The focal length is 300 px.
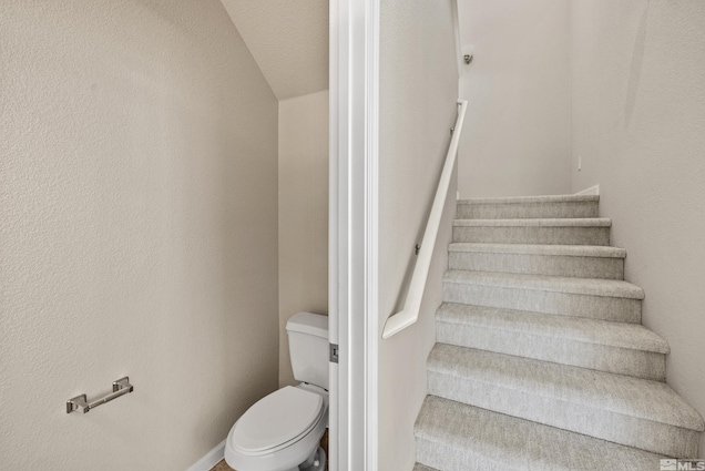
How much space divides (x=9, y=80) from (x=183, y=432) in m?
1.55

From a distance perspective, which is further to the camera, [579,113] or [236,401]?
[579,113]

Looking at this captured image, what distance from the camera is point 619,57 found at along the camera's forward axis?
1.79m

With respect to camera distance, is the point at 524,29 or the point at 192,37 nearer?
the point at 192,37

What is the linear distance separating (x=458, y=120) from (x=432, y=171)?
0.64 metres

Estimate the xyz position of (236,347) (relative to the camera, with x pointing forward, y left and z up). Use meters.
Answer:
(1.76, 0.67, -0.65)

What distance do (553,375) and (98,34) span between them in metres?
2.29

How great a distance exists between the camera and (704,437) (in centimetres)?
103

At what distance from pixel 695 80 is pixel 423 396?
1.64 m

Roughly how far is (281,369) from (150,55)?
1.90m

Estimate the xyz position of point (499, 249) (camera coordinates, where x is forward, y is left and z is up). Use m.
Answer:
(1.81, -0.87, -0.09)

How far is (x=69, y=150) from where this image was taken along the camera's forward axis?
3.56ft

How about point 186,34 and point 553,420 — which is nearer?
point 553,420

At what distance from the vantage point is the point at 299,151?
203cm

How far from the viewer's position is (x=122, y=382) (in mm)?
1228

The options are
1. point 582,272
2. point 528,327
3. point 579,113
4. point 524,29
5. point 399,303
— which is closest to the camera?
point 399,303

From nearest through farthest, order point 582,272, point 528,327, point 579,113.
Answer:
point 528,327, point 582,272, point 579,113

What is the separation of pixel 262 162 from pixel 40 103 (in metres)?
1.04

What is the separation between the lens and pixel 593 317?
4.92ft

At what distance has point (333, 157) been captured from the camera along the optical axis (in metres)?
0.84

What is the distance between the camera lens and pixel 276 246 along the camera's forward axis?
207 centimetres

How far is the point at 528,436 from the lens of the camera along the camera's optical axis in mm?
1190

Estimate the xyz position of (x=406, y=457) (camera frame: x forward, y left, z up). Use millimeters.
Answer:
(1156, -203, -841)
